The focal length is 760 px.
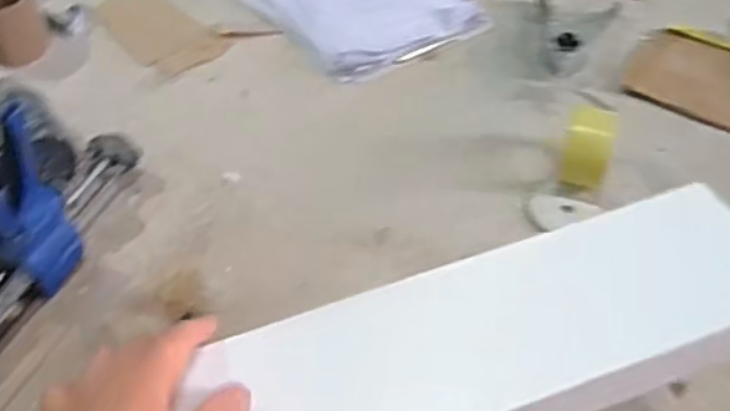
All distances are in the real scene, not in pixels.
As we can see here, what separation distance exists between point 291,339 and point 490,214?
1.333 ft

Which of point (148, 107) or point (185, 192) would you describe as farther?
point (148, 107)

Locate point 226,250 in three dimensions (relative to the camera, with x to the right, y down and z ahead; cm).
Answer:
(-14.7, 4.8, 79.5)

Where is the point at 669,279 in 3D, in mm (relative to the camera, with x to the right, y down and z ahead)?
(180, 43, 491)

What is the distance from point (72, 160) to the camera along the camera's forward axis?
0.786 m

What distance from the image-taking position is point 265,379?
44.9 centimetres

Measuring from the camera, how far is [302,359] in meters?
0.458

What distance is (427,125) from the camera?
89.3 cm

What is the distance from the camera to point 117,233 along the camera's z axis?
2.625 feet

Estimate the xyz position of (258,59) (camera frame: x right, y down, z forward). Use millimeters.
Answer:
(-144, -197, 998)

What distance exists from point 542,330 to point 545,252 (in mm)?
52

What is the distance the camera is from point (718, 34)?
1.000m

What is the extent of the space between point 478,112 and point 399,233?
0.198m

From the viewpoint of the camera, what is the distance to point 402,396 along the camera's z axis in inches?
17.89

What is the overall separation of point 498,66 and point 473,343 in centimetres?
56.6

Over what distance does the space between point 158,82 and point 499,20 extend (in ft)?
1.507

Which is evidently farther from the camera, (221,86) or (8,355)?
(221,86)

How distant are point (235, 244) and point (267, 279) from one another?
58mm

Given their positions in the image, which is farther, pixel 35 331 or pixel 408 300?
pixel 35 331

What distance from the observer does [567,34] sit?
96.8cm

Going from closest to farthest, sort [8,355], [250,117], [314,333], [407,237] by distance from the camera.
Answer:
[314,333] → [8,355] → [407,237] → [250,117]

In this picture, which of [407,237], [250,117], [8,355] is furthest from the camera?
[250,117]

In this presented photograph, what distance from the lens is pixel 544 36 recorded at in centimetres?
99.9
